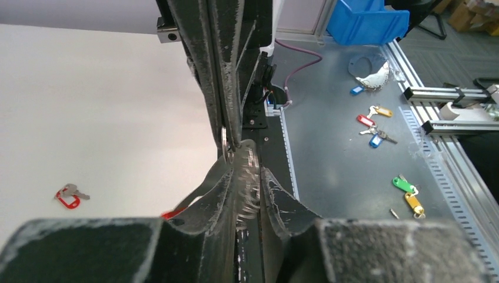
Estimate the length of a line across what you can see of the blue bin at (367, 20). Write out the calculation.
True size ≈ 25.6 cm
Edges: (328, 22), (409, 22)
Size in pixels = 409 - 328 = 81 px
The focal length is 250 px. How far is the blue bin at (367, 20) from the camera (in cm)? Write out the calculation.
Distance = focal length × true size / size in pixels = 250 × 25.6 / 81 = 79.0 cm
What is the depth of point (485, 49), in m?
2.599
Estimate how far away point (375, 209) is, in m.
0.519
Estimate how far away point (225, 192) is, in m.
0.103
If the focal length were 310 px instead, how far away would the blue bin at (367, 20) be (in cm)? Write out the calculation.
Distance = focal length × true size / size in pixels = 310 × 25.6 / 81 = 98.0 cm
